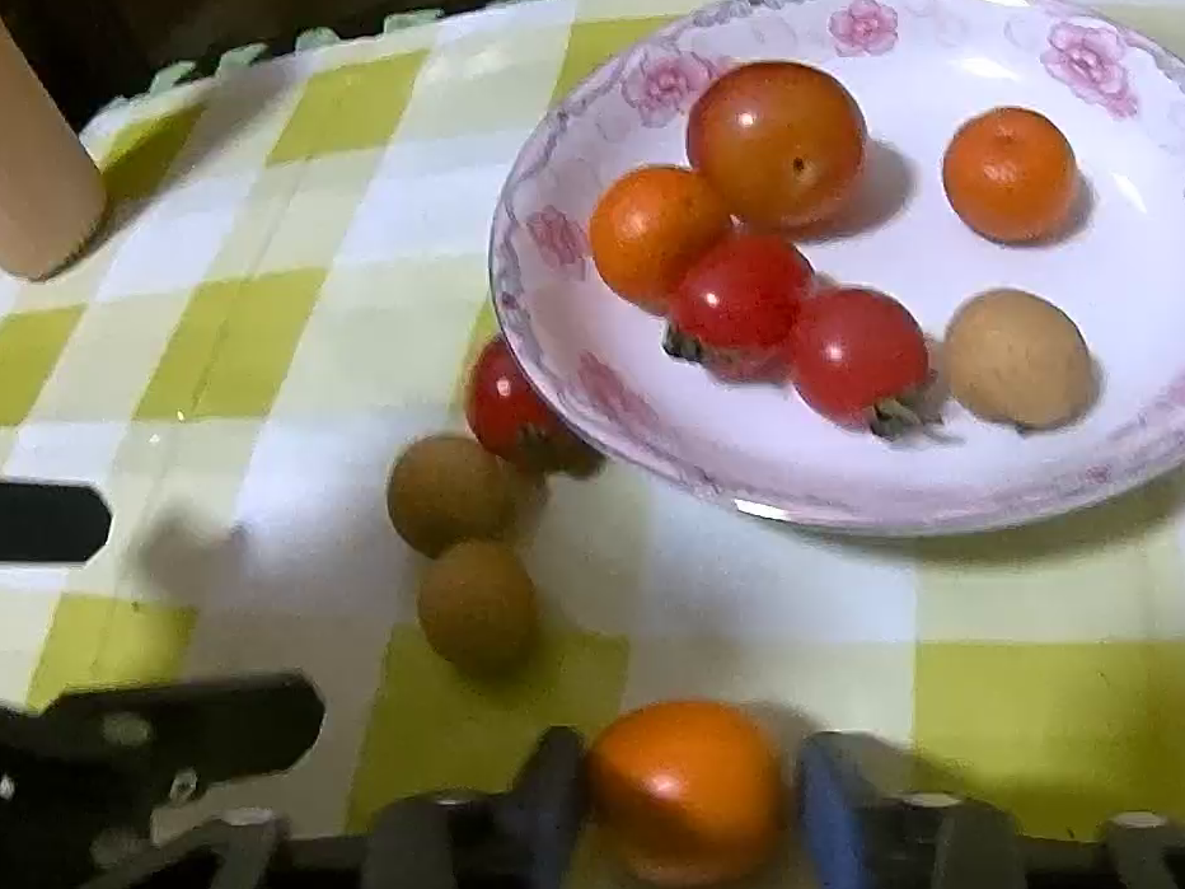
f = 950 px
From this view, does the small red tomato seen at [858, 347] appear narrower than 1.6 cm? Return JSON.
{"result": false}
To get the small red tomato seen at [858, 347] to the horizontal middle of the wrist-camera image, which way does it need to be moved sideways? Return JSON.
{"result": "left"}
